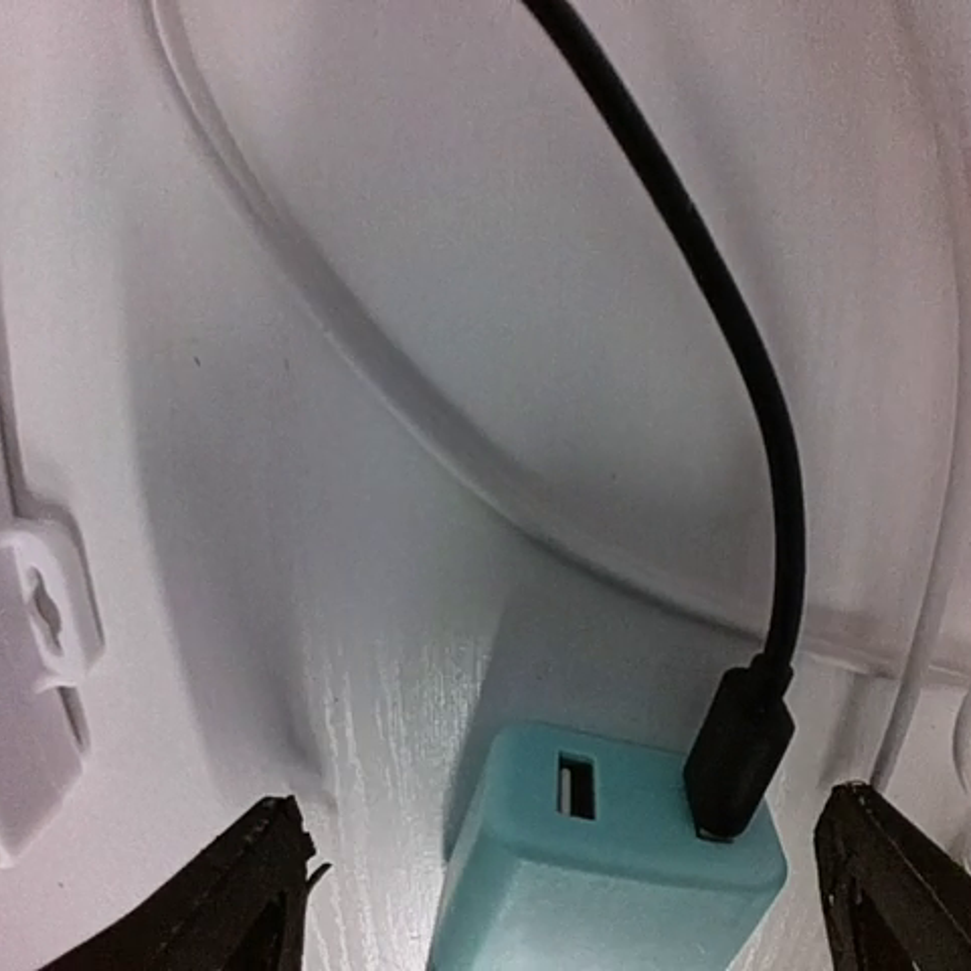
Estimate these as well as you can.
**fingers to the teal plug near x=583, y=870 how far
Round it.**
2 cm.

